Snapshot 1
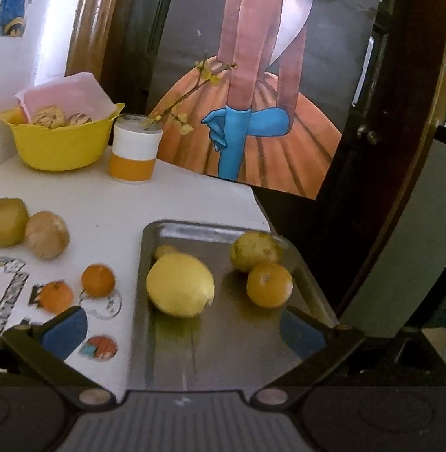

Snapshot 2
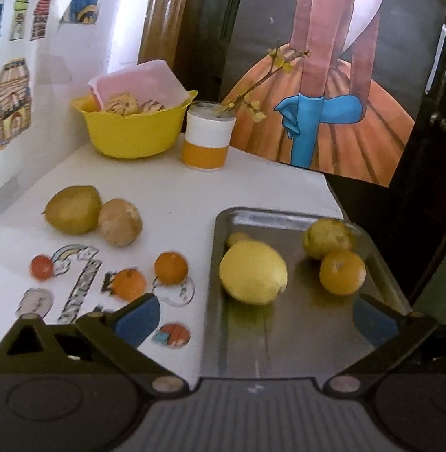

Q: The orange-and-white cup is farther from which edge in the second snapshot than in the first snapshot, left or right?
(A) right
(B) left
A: B
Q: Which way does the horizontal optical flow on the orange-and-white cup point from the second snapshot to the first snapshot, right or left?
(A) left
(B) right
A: A
